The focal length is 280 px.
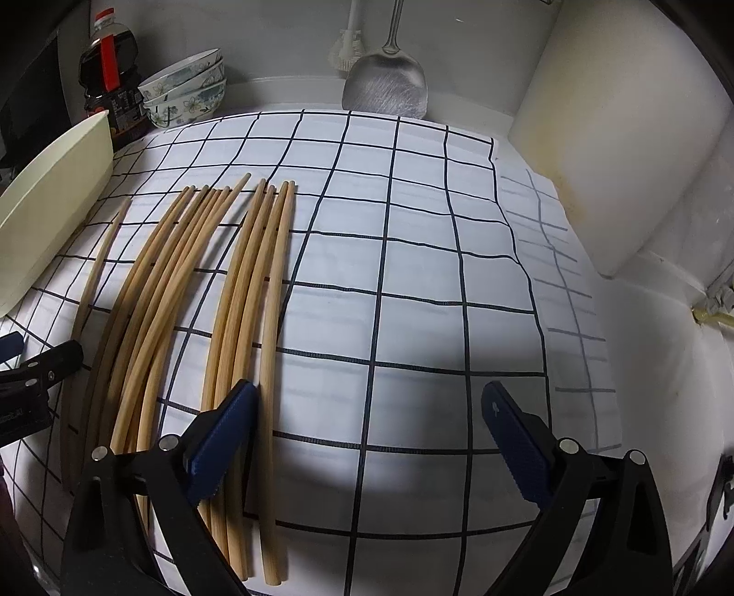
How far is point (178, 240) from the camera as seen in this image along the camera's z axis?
0.506 feet

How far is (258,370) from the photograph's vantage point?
0.395 ft

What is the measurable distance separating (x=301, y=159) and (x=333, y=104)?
188mm

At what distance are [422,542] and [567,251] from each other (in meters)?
0.242

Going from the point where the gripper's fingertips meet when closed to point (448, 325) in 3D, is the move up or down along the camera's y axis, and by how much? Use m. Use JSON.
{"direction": "up", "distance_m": 0.030}

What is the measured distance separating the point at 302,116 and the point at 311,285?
0.196 m

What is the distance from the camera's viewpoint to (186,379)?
111mm

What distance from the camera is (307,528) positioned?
0.087m

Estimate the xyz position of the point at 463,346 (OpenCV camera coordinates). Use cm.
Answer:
(4.8, 1.7, 13.7)

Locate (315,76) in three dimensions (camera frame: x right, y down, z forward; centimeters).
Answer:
(-7.2, -32.1, 27.9)

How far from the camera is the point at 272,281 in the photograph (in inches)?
5.65

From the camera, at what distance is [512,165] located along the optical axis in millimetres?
232

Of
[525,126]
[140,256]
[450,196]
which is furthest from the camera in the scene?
[525,126]

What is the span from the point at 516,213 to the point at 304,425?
0.230m

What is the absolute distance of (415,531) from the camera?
89 mm

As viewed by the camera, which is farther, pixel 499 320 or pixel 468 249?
pixel 468 249

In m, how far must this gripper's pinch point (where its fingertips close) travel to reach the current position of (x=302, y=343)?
0.039

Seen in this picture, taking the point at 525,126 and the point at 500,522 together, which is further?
the point at 525,126

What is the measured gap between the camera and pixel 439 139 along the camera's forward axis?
225mm

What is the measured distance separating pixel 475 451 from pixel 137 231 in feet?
0.863

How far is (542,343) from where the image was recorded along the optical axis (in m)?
0.138

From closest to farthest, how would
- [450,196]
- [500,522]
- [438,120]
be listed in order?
[500,522] < [450,196] < [438,120]

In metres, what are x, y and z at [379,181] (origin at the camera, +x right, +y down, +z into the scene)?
(0.008, -0.103, 0.205)

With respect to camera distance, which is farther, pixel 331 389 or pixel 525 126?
pixel 525 126

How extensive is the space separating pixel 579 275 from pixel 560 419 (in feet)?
0.435

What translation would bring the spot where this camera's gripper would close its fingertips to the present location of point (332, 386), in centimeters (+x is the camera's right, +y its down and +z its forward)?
(-1.7, -0.4, -0.8)

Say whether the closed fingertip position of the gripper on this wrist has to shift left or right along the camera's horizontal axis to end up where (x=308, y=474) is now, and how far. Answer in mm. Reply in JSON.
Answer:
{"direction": "left", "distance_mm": 26}
